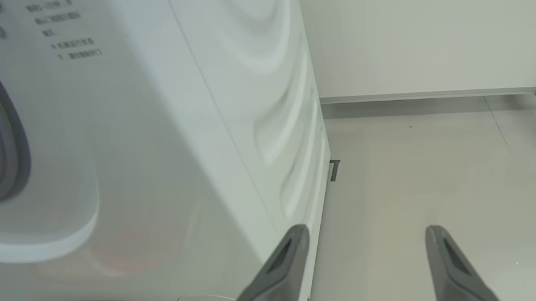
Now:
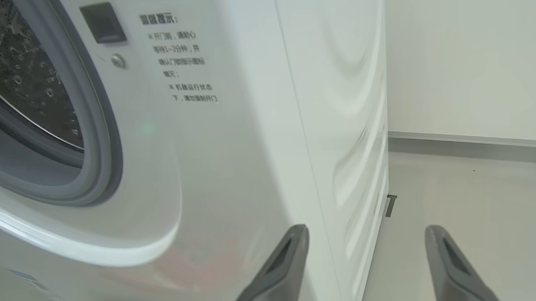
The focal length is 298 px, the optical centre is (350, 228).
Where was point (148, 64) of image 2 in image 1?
[25, 26]
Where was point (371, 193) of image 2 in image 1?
[308, 156]
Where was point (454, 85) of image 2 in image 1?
[378, 41]
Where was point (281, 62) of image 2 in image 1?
[165, 12]
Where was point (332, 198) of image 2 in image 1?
[257, 156]
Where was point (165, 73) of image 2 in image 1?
[44, 33]
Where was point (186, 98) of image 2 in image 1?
[70, 56]
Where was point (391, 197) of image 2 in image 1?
[334, 162]
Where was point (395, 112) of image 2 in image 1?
[325, 75]
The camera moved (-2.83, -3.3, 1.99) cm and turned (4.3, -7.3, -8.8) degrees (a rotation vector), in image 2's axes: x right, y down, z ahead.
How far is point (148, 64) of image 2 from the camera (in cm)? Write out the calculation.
Same point in image 1: (25, 26)
Lens distortion: too large to triangulate
Depth ~ 17.1 cm
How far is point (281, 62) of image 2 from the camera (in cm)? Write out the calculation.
Same point in image 1: (165, 12)
Lens distortion: too large to triangulate
Depth ~ 20.0 cm
